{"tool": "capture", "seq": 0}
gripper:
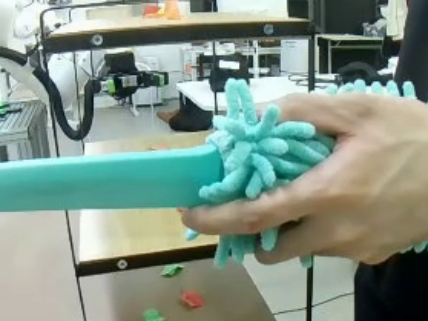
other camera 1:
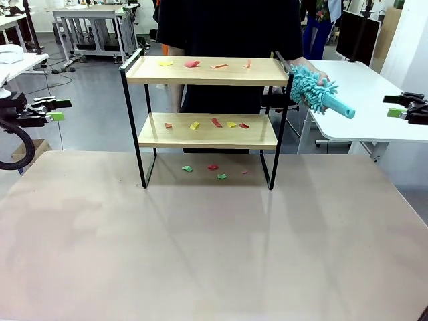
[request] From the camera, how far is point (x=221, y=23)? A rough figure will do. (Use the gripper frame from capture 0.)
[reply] Approx. 16 inches
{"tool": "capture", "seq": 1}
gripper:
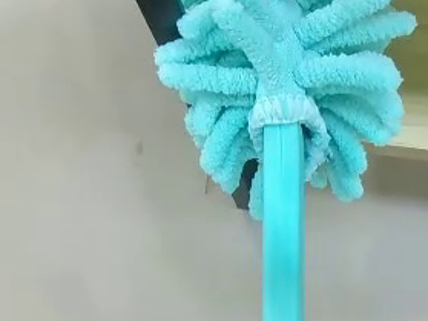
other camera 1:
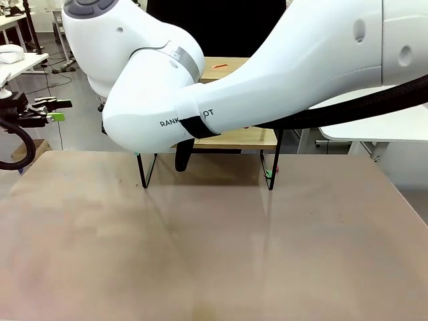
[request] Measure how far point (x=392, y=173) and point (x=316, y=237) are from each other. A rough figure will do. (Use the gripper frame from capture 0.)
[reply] Approx. 2 inches
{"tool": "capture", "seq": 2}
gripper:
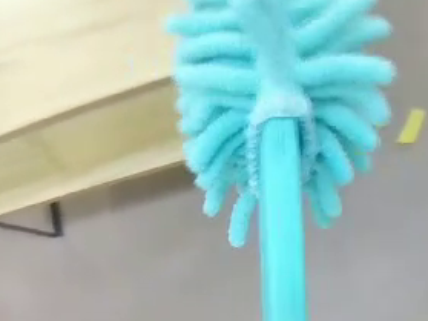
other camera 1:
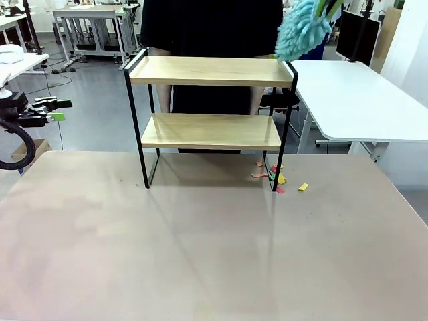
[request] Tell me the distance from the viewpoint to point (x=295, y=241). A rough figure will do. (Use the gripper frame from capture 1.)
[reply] Approx. 5 inches
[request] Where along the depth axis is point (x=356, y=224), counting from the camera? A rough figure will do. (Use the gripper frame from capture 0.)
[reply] Approx. 10 inches
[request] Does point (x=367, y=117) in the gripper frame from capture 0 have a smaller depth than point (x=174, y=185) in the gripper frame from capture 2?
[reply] Yes
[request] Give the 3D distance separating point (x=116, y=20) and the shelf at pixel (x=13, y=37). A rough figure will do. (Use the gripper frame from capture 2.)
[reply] Approx. 4 inches
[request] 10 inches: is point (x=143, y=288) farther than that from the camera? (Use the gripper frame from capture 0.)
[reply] Yes
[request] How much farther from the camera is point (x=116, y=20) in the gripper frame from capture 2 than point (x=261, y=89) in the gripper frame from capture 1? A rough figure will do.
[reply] 10 inches
